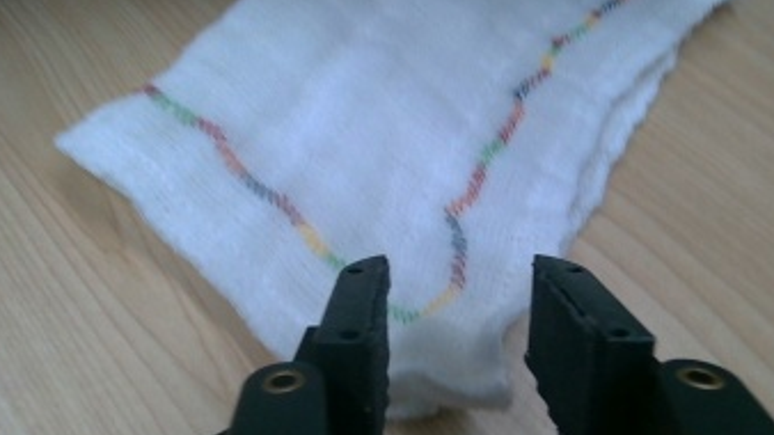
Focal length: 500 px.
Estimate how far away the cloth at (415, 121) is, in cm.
17.6
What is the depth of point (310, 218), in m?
0.150
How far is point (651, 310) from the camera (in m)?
0.156
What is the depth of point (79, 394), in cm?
12.3
